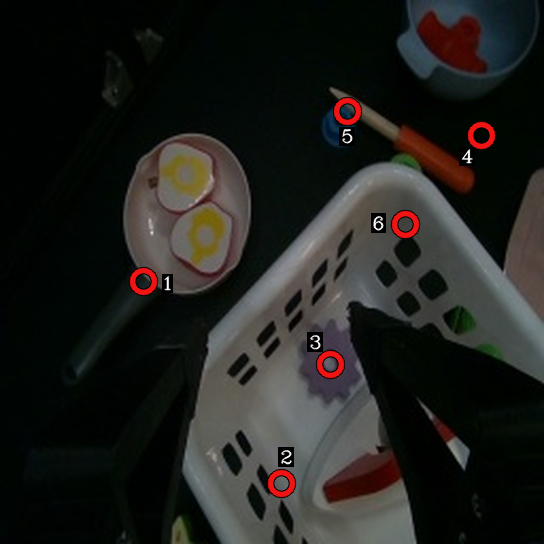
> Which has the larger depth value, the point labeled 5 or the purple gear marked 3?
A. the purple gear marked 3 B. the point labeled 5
B.
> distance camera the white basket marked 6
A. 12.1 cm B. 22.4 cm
B.
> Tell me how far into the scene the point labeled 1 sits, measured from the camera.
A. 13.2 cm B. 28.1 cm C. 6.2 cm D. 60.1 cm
B.
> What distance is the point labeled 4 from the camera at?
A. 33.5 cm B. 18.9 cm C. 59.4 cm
A.
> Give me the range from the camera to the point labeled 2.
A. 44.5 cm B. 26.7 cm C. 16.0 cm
B.
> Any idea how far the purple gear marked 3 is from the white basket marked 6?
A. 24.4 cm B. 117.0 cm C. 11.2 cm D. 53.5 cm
C.
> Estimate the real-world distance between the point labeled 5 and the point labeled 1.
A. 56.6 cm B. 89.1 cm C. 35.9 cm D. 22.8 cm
D.
